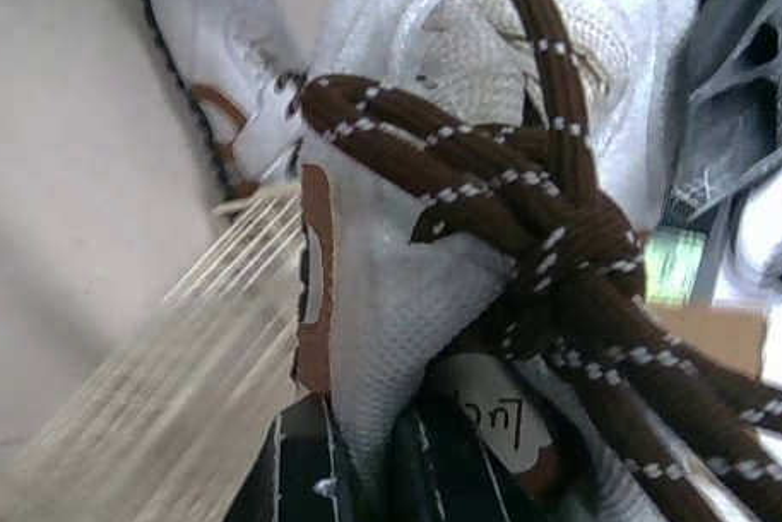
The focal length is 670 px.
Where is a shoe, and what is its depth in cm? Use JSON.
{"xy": [211, 9], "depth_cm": 32.5}
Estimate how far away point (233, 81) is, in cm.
32.6
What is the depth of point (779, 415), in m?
0.064
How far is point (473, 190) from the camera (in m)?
0.064
